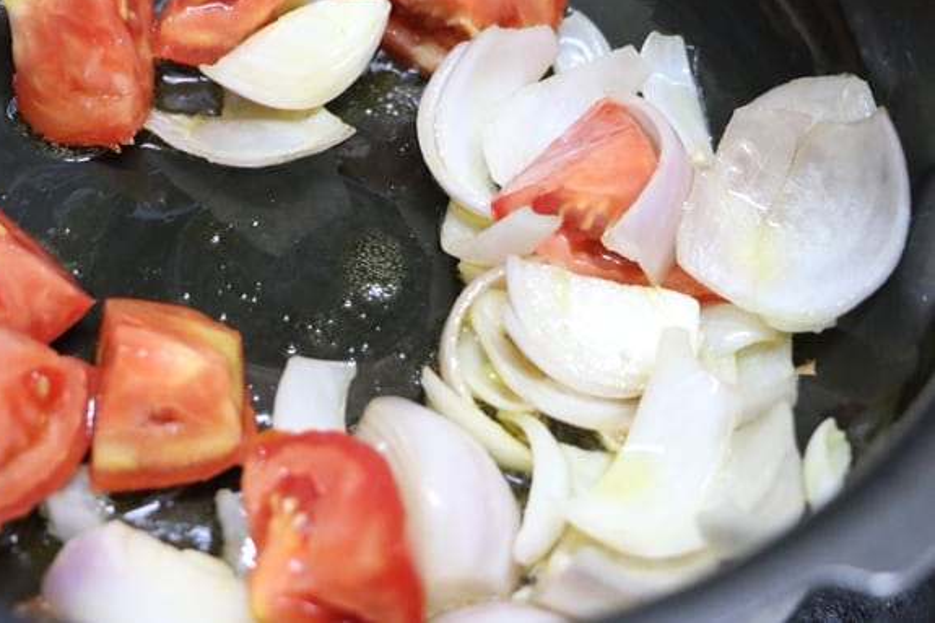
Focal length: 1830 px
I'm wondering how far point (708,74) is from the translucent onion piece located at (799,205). My estimate is 6.3cm.
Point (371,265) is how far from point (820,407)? They're about 9.4cm apart.
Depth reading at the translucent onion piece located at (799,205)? Close to 35.5cm.
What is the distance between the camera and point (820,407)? I'd estimate 34.5cm.
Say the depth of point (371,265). Somewhere near 37.8cm.
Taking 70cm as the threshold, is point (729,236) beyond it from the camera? no
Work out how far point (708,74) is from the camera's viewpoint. Around 41.0cm.
